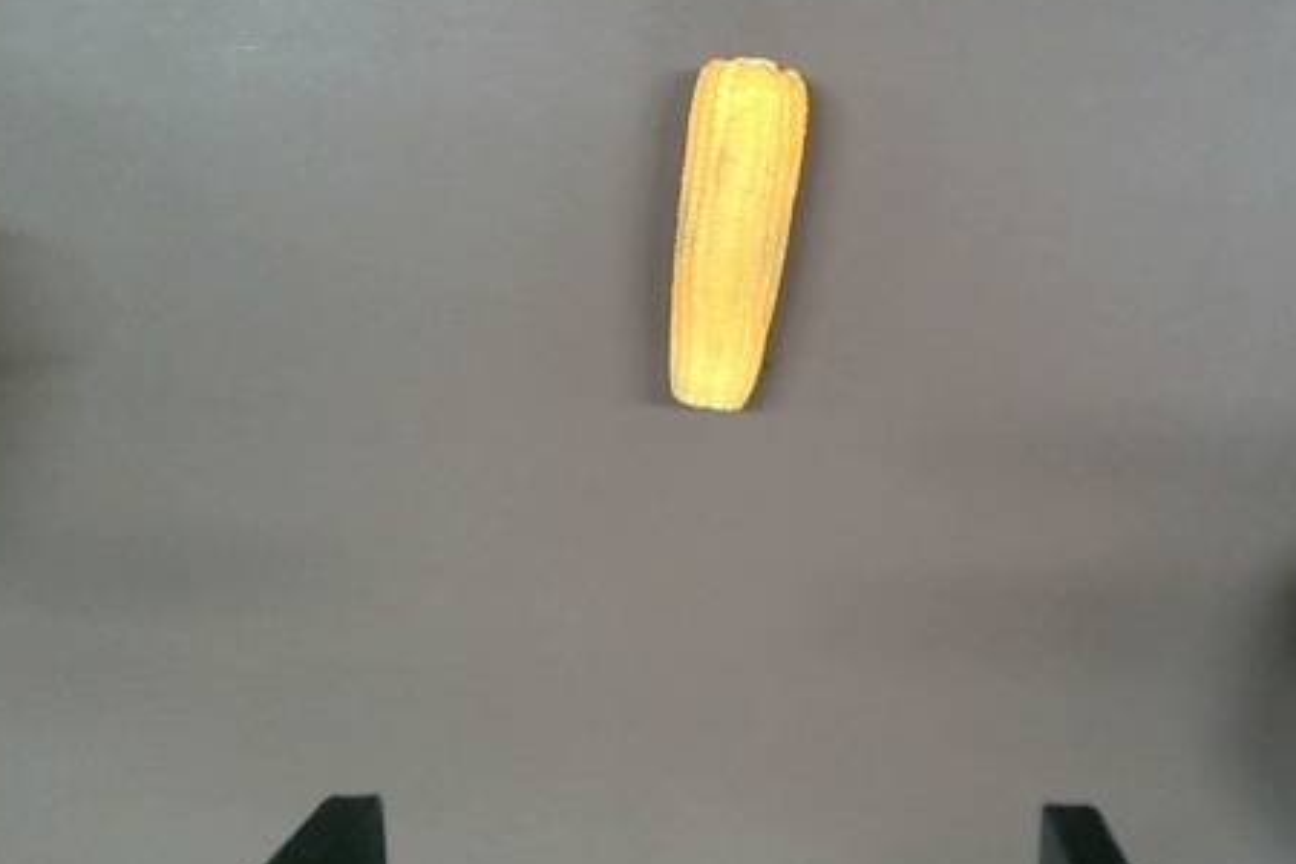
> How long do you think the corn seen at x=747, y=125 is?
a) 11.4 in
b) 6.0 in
b
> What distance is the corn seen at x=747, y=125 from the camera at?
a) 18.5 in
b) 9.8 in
a
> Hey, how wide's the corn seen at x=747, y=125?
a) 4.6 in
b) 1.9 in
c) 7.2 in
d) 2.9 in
b
